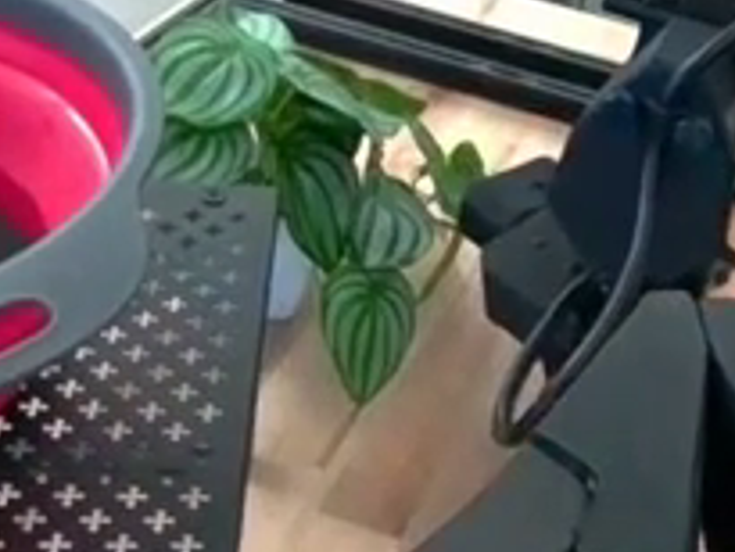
I'm trying to tell which is farther from the camera, the spot at pixel [274, 34] or the spot at pixel [216, 306].
the spot at pixel [274, 34]

I'm trying to tell which is farther from the camera, the spot at pixel [733, 91] or the spot at pixel [449, 48].
the spot at pixel [449, 48]

So how far is the spot at pixel [733, 91] from the spot at pixel [216, 306] (mm)? Roughly is fine. Say it as you would aloud.
one hundred eighty-eight millimetres

From the camera, how far is the spot at pixel [389, 388] (mm)? Roughly is fine. Say it as you would aloud.
five hundred sixty-nine millimetres

Find the distance between the spot at pixel [324, 216] and the camera. (in mm) Roughly is fine. Say it as you would aloud.
five hundred twenty-four millimetres

